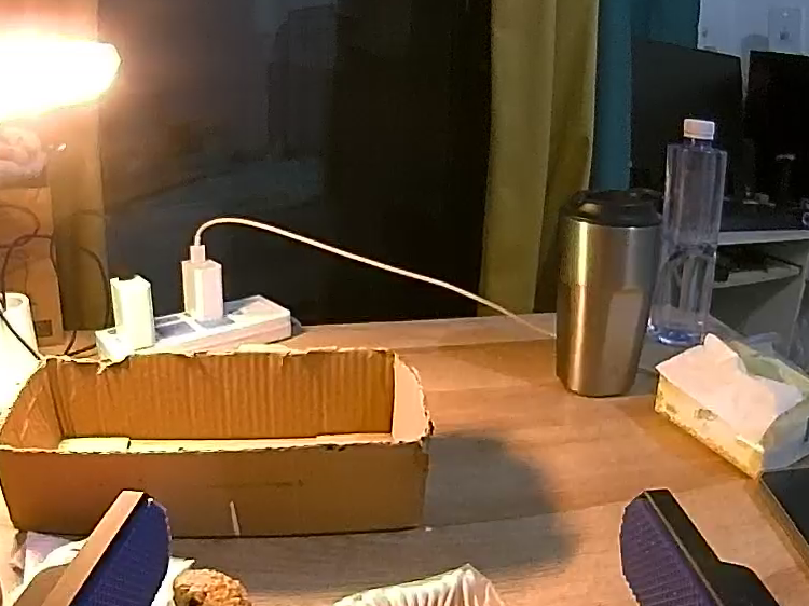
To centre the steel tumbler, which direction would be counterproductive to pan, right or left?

left

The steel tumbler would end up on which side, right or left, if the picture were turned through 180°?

left

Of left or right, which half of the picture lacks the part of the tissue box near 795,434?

left

